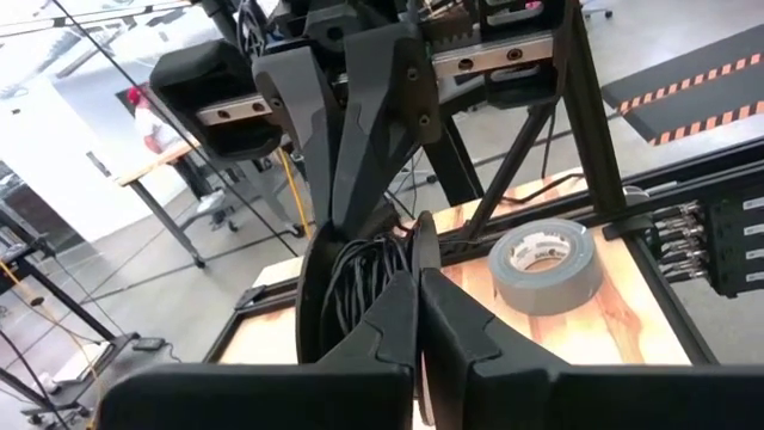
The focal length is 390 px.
**Tell me the along-axis distance from the gripper's tips to the grey tape roll at 543,265. I need it in centimeters. Round it.**
36 cm.

**Must the jaws be moved left so they line up with the grey tape roll at 543,265? Answer yes or no.**
No.

